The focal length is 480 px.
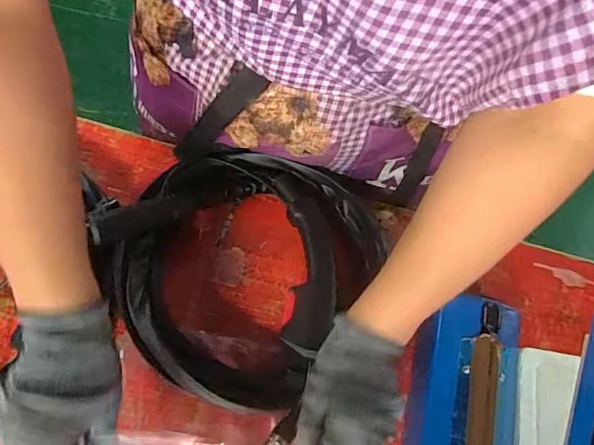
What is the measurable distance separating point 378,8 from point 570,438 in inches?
9.27

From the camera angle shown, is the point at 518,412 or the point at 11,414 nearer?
the point at 11,414

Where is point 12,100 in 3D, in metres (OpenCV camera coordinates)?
(-0.165, -0.071, 0.283)

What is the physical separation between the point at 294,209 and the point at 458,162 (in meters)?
0.194

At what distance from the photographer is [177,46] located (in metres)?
0.406

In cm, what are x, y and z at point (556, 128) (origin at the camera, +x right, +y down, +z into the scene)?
(15.3, -5.6, 27.5)

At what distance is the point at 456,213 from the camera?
1.023 ft

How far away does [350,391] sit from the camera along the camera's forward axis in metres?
0.335

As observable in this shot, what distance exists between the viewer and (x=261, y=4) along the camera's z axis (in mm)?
252

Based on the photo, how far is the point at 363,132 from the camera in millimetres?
411

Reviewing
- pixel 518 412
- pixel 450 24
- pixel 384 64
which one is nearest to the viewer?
pixel 450 24

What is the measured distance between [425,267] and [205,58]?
241 mm

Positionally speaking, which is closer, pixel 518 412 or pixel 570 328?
pixel 518 412

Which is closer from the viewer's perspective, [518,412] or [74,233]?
[74,233]

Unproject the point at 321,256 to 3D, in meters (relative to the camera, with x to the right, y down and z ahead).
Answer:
(0.023, 0.032, 0.446)

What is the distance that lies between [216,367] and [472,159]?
311mm

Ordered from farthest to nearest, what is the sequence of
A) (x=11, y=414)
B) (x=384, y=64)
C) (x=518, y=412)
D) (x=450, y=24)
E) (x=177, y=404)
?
(x=177, y=404), (x=518, y=412), (x=11, y=414), (x=384, y=64), (x=450, y=24)

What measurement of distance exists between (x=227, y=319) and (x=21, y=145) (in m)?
0.264

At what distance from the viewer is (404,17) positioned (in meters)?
0.226

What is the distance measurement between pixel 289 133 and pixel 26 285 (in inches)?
8.95

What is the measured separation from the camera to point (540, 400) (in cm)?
41.1

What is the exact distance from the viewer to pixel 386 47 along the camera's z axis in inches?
9.51

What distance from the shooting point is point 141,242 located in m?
0.450
